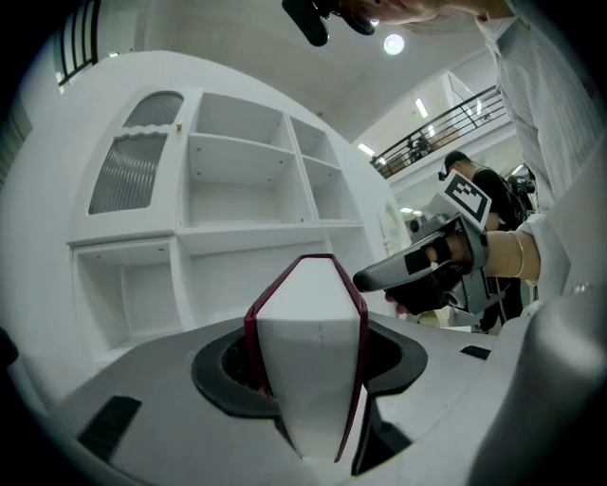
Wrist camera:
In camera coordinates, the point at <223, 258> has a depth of 493 millimetres.
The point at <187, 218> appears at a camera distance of 397 millimetres.
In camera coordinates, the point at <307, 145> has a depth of 818 millimetres.
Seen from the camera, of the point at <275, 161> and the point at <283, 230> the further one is the point at <275, 161>.
